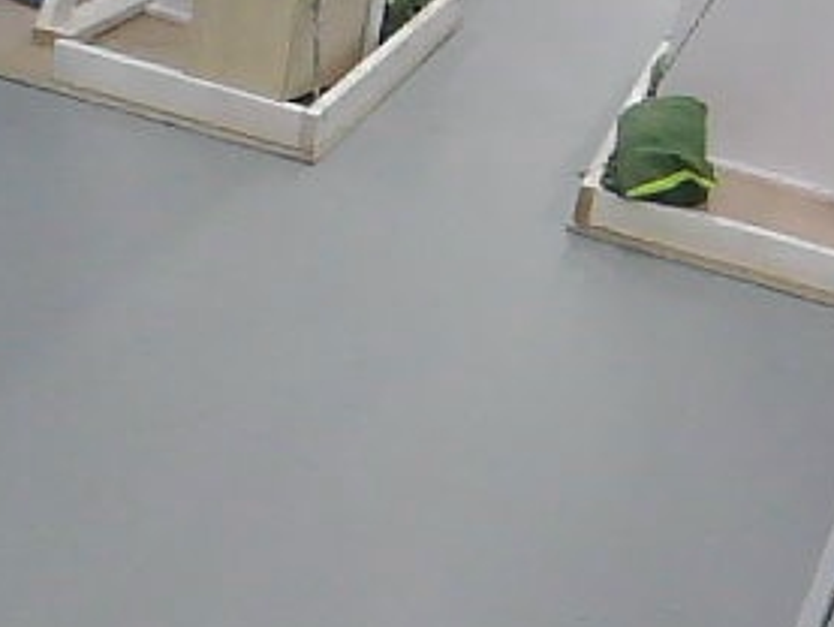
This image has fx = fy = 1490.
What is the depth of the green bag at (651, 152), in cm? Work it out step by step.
Physical size ≈ 17.2 cm
Endpoints: (615, 152), (706, 152)
Size in the image = 706 − 615 = 91 px
Depth = focal length × physical size ÷ size in the image = 1490 × 17.2 ÷ 91 = 281.6 cm
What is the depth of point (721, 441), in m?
2.215
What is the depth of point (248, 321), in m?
2.228
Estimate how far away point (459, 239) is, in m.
2.632
